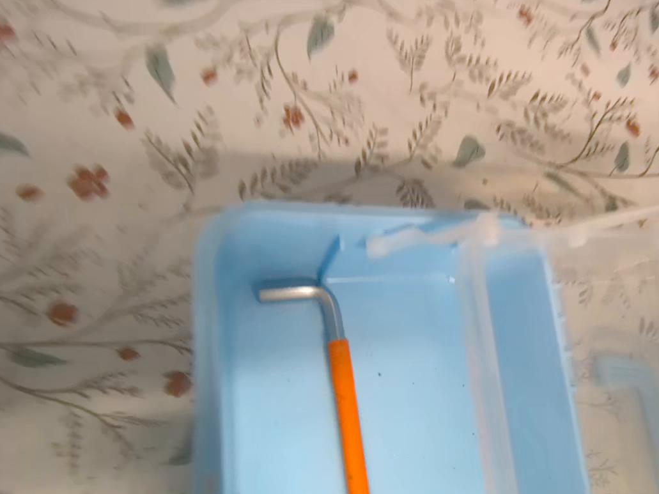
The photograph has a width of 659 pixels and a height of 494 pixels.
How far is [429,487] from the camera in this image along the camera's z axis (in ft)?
0.708

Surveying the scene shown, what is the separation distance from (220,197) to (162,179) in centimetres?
2.8

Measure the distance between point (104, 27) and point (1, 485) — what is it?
210 mm

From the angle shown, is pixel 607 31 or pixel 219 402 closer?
pixel 219 402

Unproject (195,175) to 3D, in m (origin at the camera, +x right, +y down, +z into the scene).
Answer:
(-0.066, -0.033, 0.254)

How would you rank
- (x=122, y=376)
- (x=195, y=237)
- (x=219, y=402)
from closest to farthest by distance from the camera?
1. (x=219, y=402)
2. (x=122, y=376)
3. (x=195, y=237)

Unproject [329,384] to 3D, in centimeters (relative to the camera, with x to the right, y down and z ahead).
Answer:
(0.1, 6.8, 22.6)

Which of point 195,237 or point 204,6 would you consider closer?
point 195,237

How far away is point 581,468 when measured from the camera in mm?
161

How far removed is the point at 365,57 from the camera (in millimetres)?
302

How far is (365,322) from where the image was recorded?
240 mm

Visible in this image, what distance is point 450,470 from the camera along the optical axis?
22.0cm

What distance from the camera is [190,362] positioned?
0.223 metres

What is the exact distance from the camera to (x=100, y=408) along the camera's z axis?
0.211 meters

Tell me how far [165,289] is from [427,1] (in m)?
0.261

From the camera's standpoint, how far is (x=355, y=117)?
285 mm

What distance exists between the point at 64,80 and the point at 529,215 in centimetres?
27.4

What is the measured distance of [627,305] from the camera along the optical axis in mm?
279

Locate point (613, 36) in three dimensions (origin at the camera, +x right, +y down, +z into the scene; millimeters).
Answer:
(259, -181, 368)

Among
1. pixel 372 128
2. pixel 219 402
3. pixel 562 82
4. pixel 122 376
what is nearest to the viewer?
pixel 219 402

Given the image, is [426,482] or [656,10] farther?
[656,10]

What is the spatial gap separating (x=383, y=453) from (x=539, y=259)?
12.5 centimetres

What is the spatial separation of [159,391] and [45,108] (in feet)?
0.457
